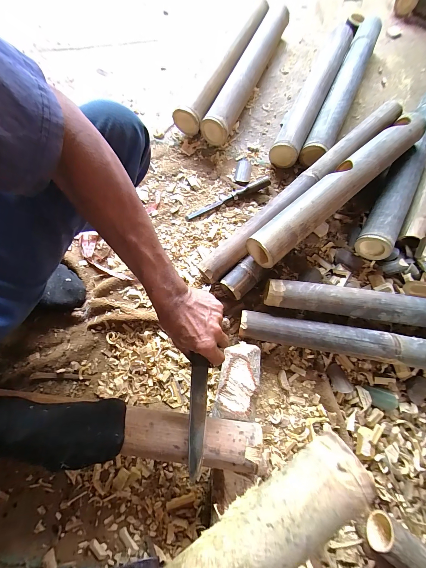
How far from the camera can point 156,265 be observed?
0.33 meters

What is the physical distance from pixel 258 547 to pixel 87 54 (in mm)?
1160

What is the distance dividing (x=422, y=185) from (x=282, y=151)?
0.36 meters

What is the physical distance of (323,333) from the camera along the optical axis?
1.545 ft

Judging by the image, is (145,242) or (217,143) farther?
(217,143)

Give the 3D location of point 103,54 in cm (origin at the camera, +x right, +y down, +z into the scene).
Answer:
(-33.8, -71.1, 74.3)

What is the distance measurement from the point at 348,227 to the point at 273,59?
0.63 metres

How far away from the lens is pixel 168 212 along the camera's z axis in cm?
62.0

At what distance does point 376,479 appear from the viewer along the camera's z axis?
448 millimetres

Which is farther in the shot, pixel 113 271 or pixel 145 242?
pixel 113 271

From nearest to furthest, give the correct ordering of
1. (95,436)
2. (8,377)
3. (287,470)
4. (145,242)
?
(287,470), (145,242), (95,436), (8,377)

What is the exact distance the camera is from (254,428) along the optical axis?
39.0 centimetres

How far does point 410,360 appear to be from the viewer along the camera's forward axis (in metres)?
0.46

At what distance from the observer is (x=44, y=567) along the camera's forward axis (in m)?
0.40

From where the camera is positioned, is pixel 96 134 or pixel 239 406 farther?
pixel 239 406

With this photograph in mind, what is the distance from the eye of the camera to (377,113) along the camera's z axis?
60.3 centimetres

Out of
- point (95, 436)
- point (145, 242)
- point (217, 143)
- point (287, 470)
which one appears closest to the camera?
point (287, 470)

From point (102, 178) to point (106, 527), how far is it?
57.4 centimetres

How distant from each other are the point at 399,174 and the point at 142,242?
0.65m

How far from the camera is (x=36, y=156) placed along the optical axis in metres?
0.21

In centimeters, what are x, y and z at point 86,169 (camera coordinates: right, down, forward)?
(-13.8, -12.4, 26.1)

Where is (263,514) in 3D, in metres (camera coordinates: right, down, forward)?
(0.049, 0.223, 0.233)

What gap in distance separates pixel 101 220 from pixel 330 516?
394mm
